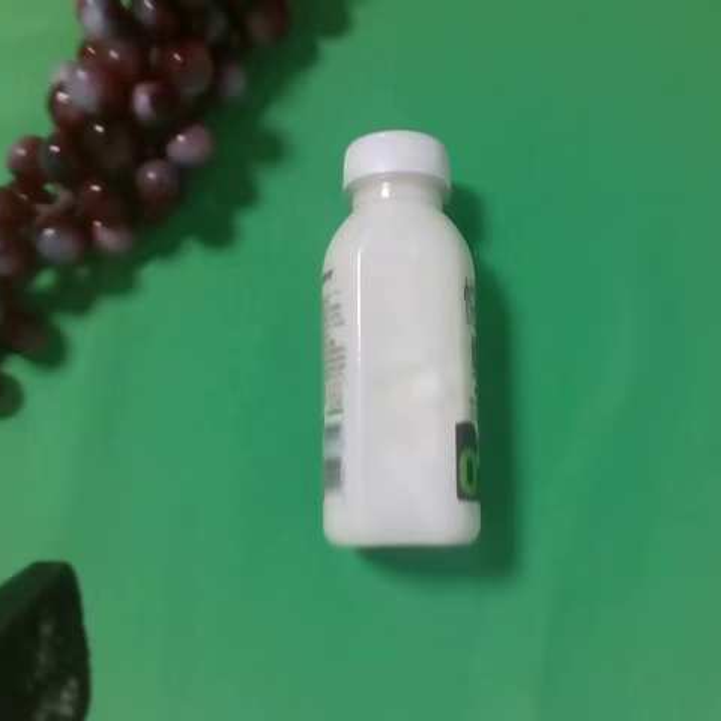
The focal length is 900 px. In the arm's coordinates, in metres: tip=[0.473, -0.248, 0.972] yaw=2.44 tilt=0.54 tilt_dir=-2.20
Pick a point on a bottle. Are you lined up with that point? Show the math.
Bottle: at (401, 458)
Where the gripper would land: (430, 538)
Gap right in the picture ≈ -0.009 m
Gap up in the picture ≈ 0.026 m
Picture right, in the arm's axes = (cos(yaw), sin(yaw)) = (cos(2.44), sin(2.44)) = (-0.764, 0.645)
Picture up, in the arm's axes = (-sin(yaw), cos(yaw)) = (-0.645, -0.764)
Move = gap right * picture right + gap up * picture up = -0.009 * (-0.764, 0.645) + 0.026 * (-0.645, -0.764) = (-0.010, -0.026) m
New position = tip + move = (0.473, -0.248) + (-0.010, -0.026) = (0.463, -0.274) m
Length of the move = sqrt((-0.010)^2 + (-0.026)^2) = 0.028 m
Lined up (within 0.02 m)? 0.028 >= 0.02, so no
